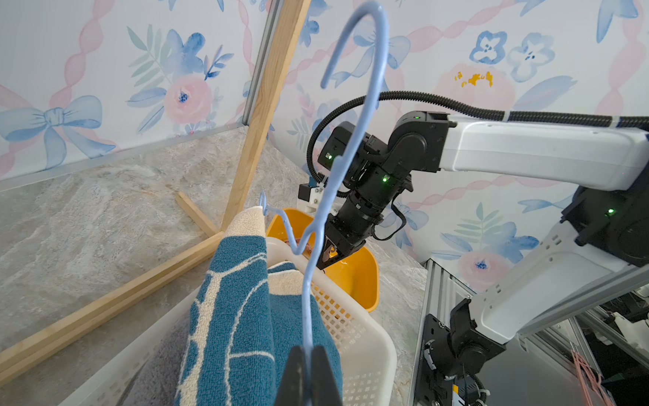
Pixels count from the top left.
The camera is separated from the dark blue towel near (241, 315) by 19.5 centimeters.
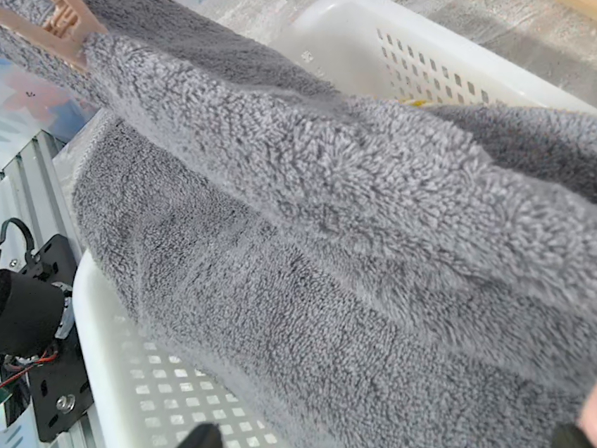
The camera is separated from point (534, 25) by 33.3 centimeters.
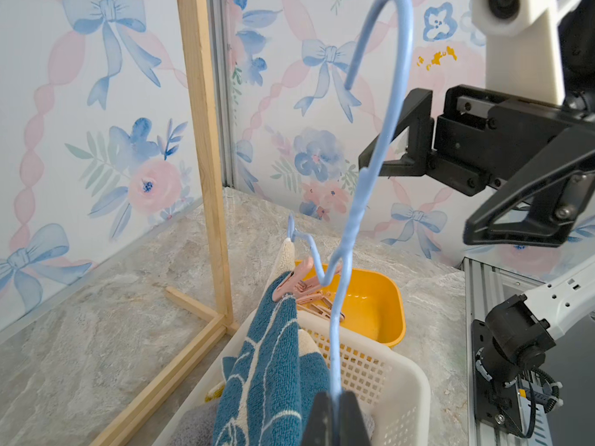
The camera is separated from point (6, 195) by 49.8 centimeters.
